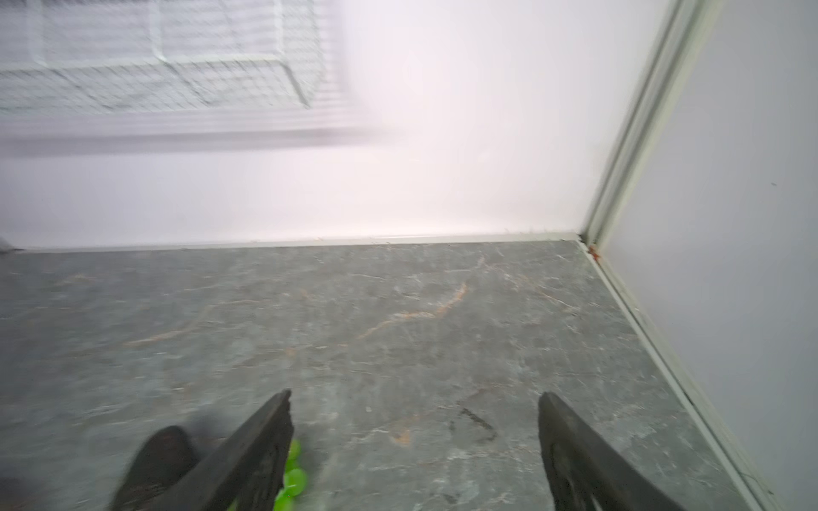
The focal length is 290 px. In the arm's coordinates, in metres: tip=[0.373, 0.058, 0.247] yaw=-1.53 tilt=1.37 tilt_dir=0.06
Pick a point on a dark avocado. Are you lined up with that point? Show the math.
Dark avocado: at (155, 460)
Going straight down, the gripper lands: below the picture
Error right in the picture ≈ -0.235 m
Error up in the picture ≈ 0.045 m
Picture right, in the arm's axes = (cos(yaw), sin(yaw)) = (cos(-1.53), sin(-1.53)) = (0.041, -0.999)
Picture up, in the arm's axes = (-sin(yaw), cos(yaw)) = (0.999, 0.041)
Move = error right × picture right + error up × picture up = -0.235 × (0.041, -0.999) + 0.045 × (0.999, 0.041) = (0.035, 0.237) m
New position = tip + move = (0.373, 0.058) + (0.035, 0.237) = (0.408, 0.295) m
Length of the move = √(0.035² + 0.237²) = 0.240 m
Lined up (within 0.02 m)? 0.240 ≥ 0.02, so no
